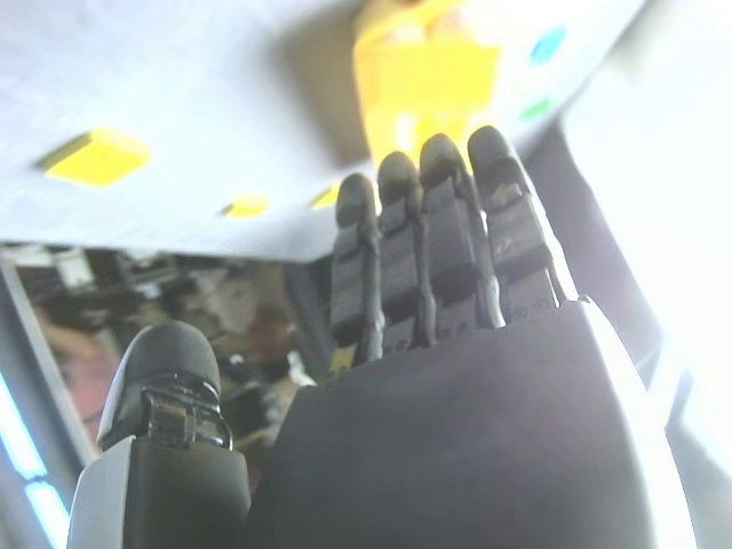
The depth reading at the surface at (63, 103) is 17 centimetres.
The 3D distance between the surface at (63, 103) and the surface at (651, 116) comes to 57 centimetres.
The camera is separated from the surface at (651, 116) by 46 centimetres.
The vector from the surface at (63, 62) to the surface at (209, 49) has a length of 6 centimetres.
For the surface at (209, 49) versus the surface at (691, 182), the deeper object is the surface at (691, 182).
